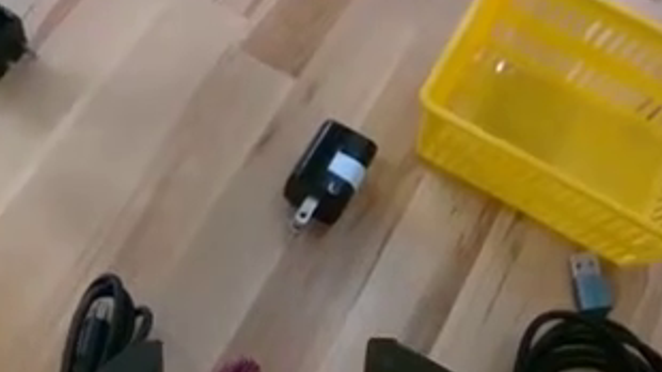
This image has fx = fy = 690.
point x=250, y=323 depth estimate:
13.5 inches.
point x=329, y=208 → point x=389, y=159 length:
2.4 inches.
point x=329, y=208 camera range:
14.2 inches.
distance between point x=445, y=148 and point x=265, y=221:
3.9 inches.
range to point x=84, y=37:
15.5 inches.
